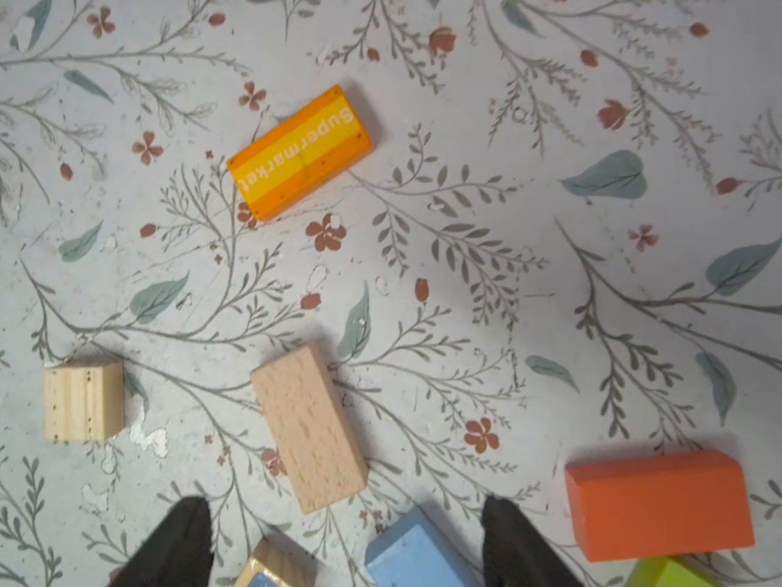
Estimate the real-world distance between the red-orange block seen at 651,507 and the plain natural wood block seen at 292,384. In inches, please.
5.7 inches
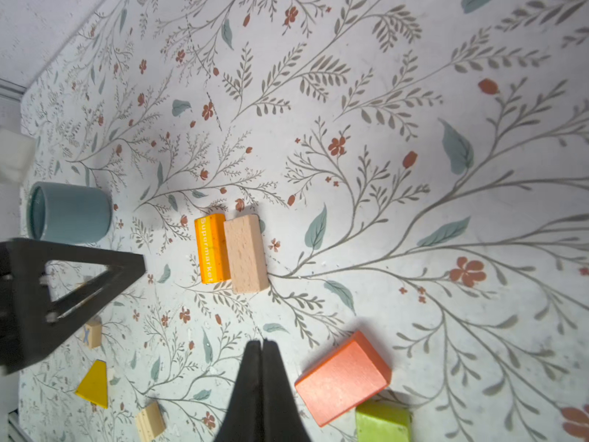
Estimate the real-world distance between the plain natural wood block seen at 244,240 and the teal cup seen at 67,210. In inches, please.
9.7 inches
